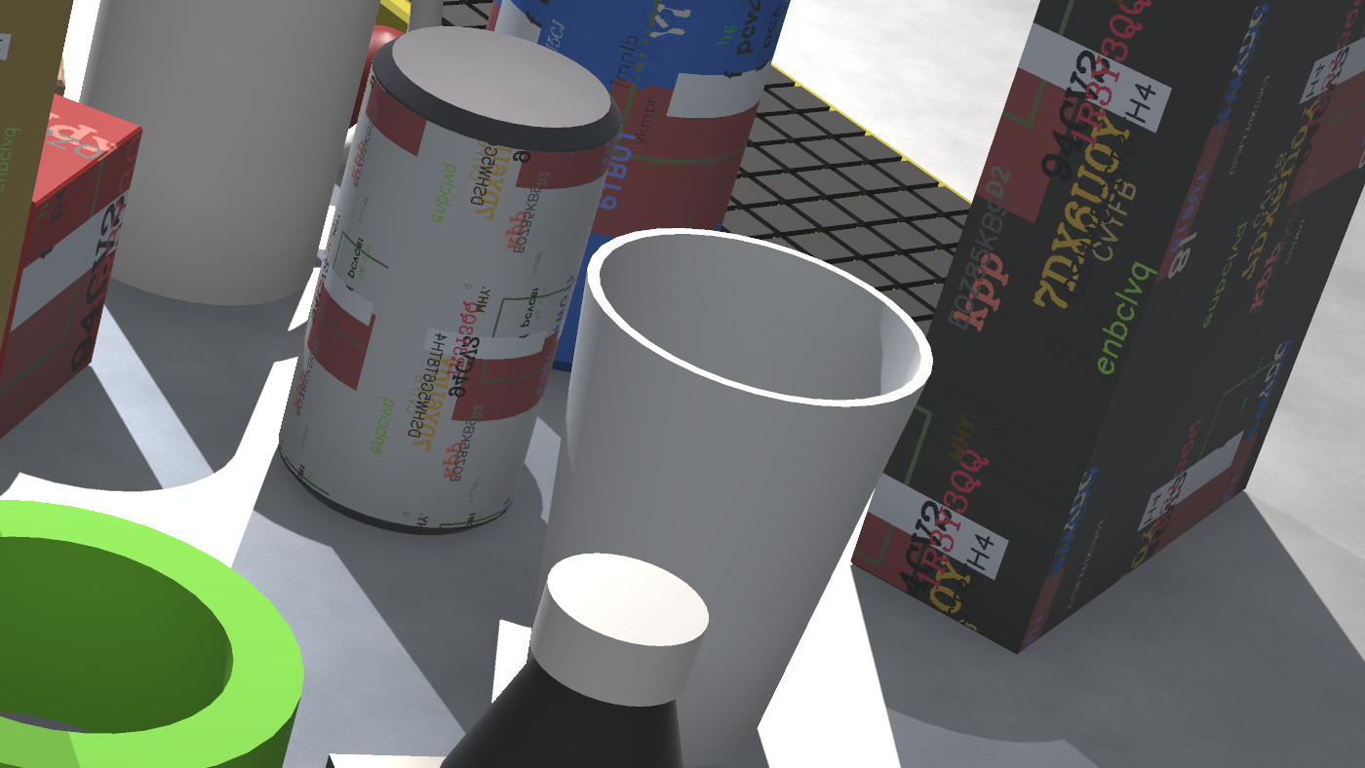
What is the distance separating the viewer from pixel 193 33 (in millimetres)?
1003

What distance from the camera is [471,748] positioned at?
658mm

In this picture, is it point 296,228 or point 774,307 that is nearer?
point 774,307

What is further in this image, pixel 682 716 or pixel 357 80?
pixel 357 80

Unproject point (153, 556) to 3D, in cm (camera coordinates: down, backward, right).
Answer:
(3.9, -82.0, -12.0)

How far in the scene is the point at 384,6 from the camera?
1.246 m

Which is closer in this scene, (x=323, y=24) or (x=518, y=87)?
(x=518, y=87)

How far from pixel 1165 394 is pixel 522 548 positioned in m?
0.183

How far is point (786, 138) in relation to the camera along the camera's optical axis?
122.5 centimetres

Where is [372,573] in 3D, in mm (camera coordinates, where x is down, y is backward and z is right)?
(49, -935, -80)

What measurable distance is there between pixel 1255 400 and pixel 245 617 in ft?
1.263

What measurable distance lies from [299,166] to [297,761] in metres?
0.238

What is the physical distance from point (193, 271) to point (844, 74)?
0.375 m

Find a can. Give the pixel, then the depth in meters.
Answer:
[447, 279], 0.918 meters

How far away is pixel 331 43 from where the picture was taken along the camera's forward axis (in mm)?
1016

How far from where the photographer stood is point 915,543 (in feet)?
3.266

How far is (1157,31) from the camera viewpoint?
3.009 feet

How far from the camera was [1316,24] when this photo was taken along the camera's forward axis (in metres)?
0.954
